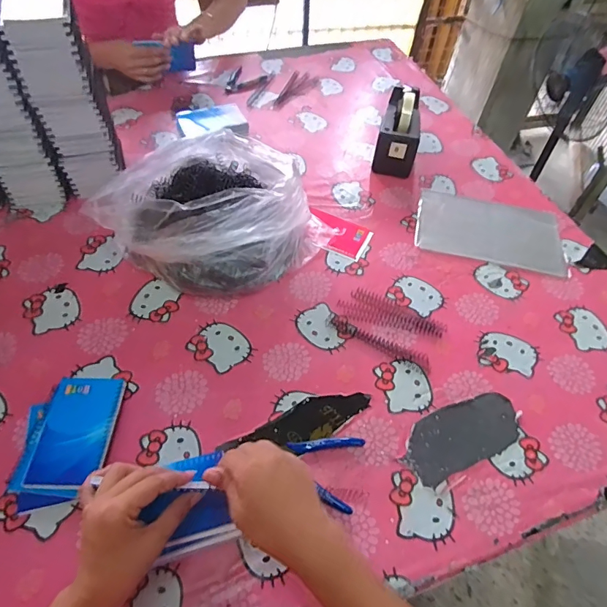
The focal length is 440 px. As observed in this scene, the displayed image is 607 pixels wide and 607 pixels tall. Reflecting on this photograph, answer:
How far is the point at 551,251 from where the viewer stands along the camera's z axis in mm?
784

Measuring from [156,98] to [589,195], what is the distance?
189.7 centimetres

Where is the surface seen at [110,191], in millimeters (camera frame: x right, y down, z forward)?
(-289, -166, 657)

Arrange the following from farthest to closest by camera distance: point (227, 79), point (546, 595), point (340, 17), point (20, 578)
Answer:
point (340, 17) > point (546, 595) > point (227, 79) > point (20, 578)

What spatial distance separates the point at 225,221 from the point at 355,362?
0.888ft

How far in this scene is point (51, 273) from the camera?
695mm

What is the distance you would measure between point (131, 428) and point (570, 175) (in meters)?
2.59

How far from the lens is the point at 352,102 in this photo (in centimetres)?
104.8

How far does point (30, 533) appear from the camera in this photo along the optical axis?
482mm

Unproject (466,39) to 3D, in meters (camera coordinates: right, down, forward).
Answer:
(0.700, -1.134, 1.893)

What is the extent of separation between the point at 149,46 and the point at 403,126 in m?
0.59

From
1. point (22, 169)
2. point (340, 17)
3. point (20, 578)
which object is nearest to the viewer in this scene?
point (20, 578)

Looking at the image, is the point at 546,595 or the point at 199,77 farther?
the point at 546,595

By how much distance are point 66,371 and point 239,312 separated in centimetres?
24.7

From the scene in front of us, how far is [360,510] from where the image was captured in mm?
509

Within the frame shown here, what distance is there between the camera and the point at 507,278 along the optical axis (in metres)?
0.74

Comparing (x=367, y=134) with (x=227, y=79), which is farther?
(x=227, y=79)

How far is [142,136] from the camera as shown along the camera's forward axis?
3.047 feet

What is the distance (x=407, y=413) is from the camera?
1.914 feet

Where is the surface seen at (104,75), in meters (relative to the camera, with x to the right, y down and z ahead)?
(-0.473, -0.541, 1.045)

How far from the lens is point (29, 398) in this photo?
22.31 inches

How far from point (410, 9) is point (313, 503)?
200.7 centimetres
